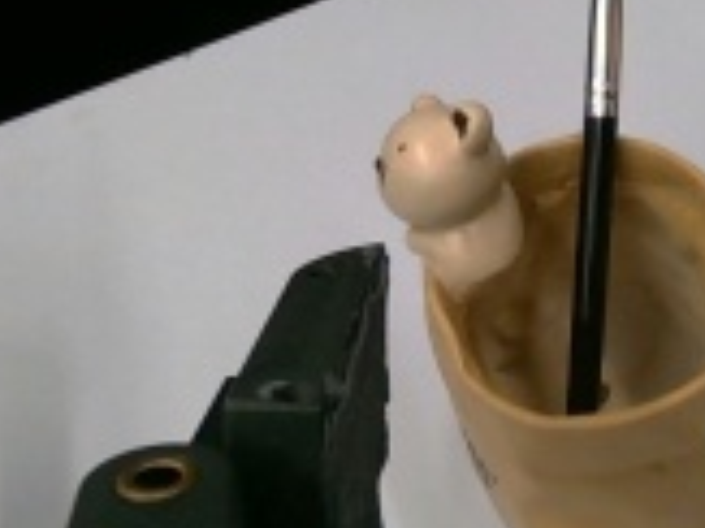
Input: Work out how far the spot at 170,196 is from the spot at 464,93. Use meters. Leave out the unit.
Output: 0.119
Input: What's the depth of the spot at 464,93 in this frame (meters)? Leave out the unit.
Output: 0.360
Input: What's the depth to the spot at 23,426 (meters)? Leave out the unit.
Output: 0.310
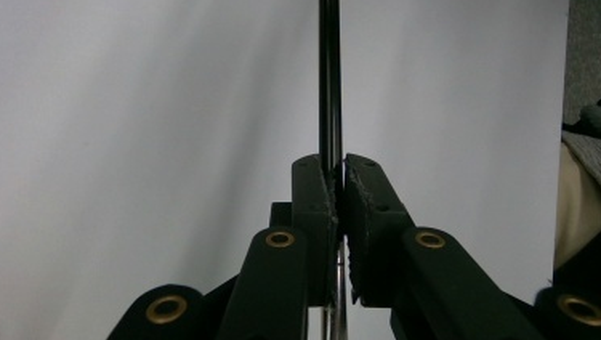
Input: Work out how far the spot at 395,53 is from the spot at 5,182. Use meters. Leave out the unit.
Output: 0.269
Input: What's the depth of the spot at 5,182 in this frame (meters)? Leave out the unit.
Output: 0.216
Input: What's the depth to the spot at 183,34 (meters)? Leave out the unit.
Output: 0.247
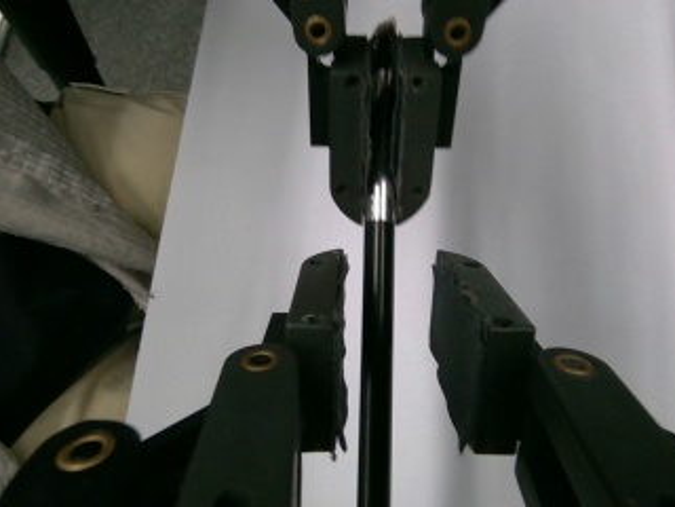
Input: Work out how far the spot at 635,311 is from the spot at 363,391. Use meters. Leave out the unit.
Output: 0.170
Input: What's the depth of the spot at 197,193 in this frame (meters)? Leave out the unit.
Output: 0.246
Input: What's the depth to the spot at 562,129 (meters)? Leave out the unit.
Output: 0.243
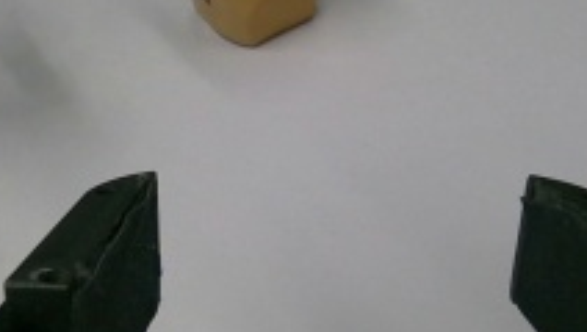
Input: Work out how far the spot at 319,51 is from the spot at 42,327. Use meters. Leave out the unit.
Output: 0.287
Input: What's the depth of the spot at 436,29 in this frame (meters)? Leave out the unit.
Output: 0.336
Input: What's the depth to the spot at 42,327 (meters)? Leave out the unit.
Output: 0.067
